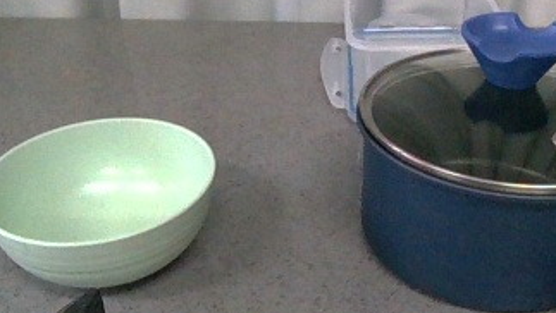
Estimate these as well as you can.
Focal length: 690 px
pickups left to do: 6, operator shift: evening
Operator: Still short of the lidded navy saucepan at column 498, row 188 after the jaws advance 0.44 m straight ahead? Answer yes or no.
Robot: no
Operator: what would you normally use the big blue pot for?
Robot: it's used for cooking food like soups or stews.
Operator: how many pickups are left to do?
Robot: 6 pickups
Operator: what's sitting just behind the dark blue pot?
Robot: a clear plastic container
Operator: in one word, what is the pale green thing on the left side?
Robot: bowl
